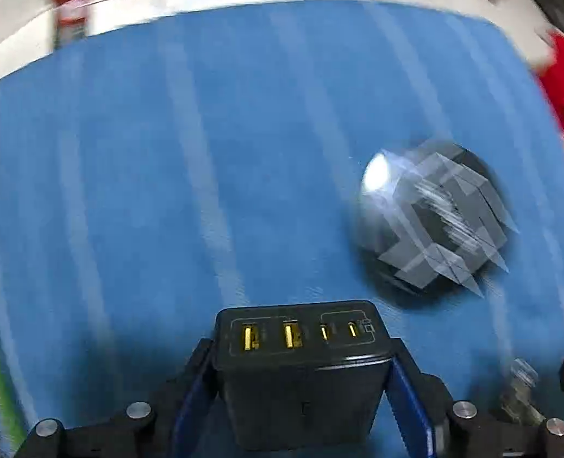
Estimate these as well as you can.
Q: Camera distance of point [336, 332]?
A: 10.6 centimetres
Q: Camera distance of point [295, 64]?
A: 18.4 centimetres
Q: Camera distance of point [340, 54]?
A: 18.9 centimetres
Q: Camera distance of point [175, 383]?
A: 8.6 centimetres
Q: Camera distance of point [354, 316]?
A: 11.2 centimetres
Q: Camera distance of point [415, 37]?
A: 19.9 centimetres
